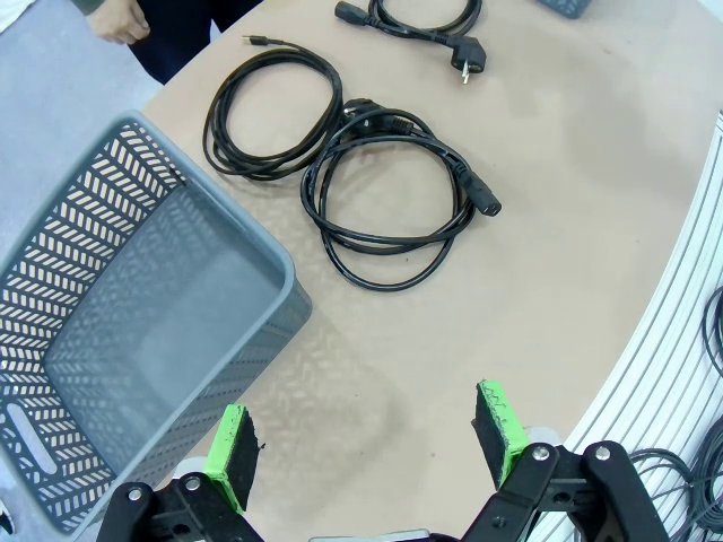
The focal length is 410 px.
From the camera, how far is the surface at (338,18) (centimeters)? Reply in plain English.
The surface at (338,18) lies at roughly 43.3cm from the camera.
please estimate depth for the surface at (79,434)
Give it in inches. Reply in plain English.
The range from the camera to the surface at (79,434) is 13.3in.
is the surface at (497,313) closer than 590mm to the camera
Yes
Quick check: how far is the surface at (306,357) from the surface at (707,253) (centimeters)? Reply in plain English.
A straight line from the surface at (306,357) to the surface at (707,253) would be 62.5cm long.
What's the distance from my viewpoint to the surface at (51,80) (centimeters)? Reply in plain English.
The surface at (51,80) is at a depth of 139.4cm.
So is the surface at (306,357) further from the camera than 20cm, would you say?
Yes
